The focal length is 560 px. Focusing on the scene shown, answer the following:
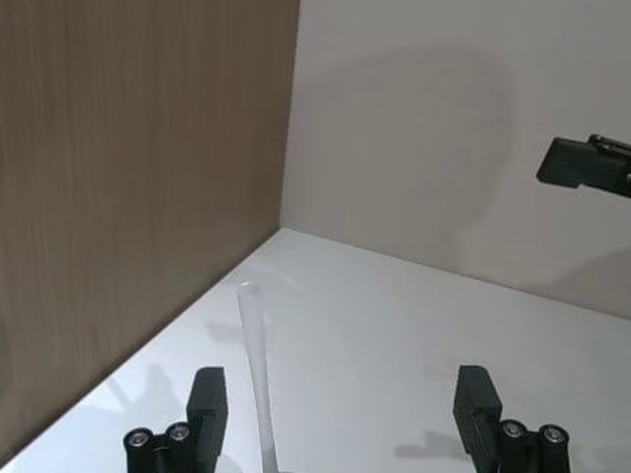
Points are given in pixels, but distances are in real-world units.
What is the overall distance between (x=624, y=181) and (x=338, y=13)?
0.480 metres

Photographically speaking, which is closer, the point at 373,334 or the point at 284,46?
the point at 373,334

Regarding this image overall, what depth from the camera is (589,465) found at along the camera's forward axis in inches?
17.34

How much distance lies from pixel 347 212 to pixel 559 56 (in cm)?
30.8

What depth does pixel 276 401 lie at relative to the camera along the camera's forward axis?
46.1 centimetres

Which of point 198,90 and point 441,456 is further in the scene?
point 198,90

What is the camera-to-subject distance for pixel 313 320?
0.582m

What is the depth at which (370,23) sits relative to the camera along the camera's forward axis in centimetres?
63.7

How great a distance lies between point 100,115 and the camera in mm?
391

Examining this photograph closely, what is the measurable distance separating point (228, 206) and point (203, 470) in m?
0.498

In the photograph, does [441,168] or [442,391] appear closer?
[442,391]

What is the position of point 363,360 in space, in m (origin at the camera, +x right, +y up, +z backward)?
(0.045, -0.118, -0.528)

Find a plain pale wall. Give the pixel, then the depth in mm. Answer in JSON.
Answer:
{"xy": [508, 97], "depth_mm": 621}

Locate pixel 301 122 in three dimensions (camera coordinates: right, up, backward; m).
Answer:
(-0.017, 0.142, -0.717)

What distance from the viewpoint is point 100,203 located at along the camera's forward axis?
416 mm

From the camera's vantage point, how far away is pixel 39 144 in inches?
13.56

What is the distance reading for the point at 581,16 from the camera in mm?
565

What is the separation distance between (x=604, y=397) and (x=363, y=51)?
448 mm
